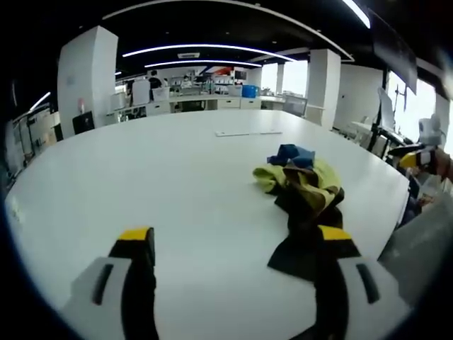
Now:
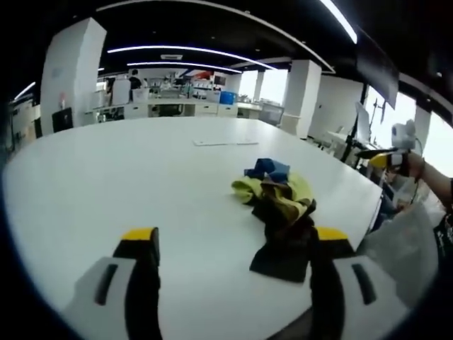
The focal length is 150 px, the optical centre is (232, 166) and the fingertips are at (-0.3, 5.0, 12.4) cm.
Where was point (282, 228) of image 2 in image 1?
[307, 219]
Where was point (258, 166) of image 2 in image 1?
[281, 152]
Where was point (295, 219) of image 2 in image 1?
[321, 209]
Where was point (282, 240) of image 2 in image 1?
[307, 232]
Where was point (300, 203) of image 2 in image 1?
[327, 191]
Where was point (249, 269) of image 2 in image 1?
[267, 265]
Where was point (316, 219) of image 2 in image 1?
[344, 211]
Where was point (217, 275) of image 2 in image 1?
[230, 272]
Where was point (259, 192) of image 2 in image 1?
[282, 179]
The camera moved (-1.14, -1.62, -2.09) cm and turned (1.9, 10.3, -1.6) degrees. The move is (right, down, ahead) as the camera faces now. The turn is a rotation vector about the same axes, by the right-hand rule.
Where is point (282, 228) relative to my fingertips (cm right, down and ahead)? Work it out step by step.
In image 1: (307, 219)
Lens distortion: too large to triangulate
Estimated depth ≈ 22.5 cm
Right of the camera ≈ 8.3 cm
Down from the camera ≈ 10.3 cm
From the fingertips = (right, down, depth) − fingertips = (8.3, 10.3, 22.5) − (-0.3, 5.0, 12.4) = (8.6, 5.3, 10.1) cm
Between the fingers? no
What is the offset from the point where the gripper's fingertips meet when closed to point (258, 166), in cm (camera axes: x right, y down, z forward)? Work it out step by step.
In image 1: (281, 152)
Lens distortion: small
Corrected for the turn = (281, 152) rotated by (-1.9, -10.3, 1.6) degrees = (253, 158)
Shift in y = 158 − 166 = -8 px, too small to triangulate
Estimated depth ≈ 34.7 cm
Right of the camera = (x − centre x) × depth / focal length = (258 − 232) × 34.7 / 150 = 6.0 cm
Down from the camera = (y − centre y) × depth / focal length = (166 − 166) × 34.7 / 150 = 0.0 cm
From the fingertips = (right, down, depth) − fingertips = (6.0, 0.0, 34.7) − (-0.3, 5.0, 12.4) = (6.3, -5.0, 22.3) cm
Between the fingers? no
